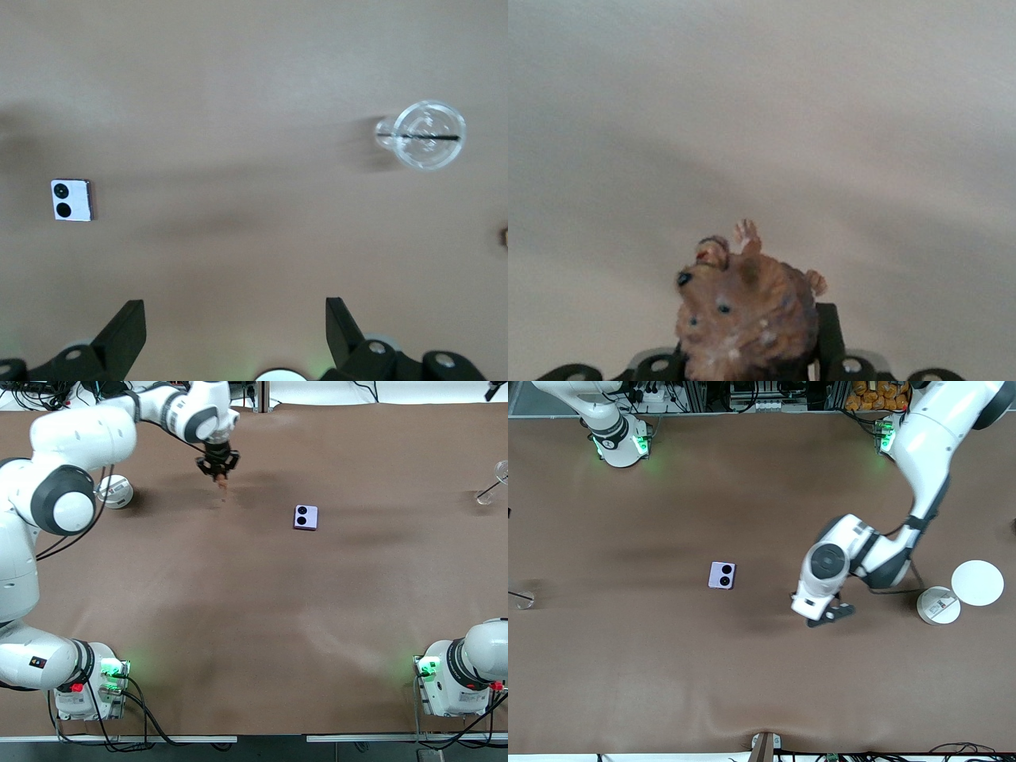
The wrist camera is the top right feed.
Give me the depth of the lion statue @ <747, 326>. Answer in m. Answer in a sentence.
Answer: Along the camera's viewing axis, the lion statue @ <747, 326> is 0.107 metres out.
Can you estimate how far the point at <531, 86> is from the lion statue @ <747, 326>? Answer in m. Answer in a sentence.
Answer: The direct distance between the lion statue @ <747, 326> and the point at <531, 86> works out to 0.201 metres.
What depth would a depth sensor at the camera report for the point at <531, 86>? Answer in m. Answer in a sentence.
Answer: In camera coordinates, the point at <531, 86> has a depth of 0.247 metres.
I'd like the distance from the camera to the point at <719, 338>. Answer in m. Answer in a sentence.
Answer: The point at <719, 338> lies at roughly 0.106 metres from the camera.
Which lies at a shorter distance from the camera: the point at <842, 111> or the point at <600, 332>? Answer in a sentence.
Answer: Measured from the camera, the closer of the point at <842, 111> and the point at <600, 332> is the point at <842, 111>.
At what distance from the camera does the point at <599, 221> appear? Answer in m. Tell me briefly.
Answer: The point at <599, 221> sits 0.262 metres from the camera.
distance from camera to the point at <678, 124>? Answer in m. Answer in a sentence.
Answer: The z-distance from the camera to the point at <678, 124> is 0.239 metres.
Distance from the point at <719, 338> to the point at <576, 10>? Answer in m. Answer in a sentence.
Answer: Going straight from the point at <576, 10> to the point at <719, 338> covers 0.194 metres.
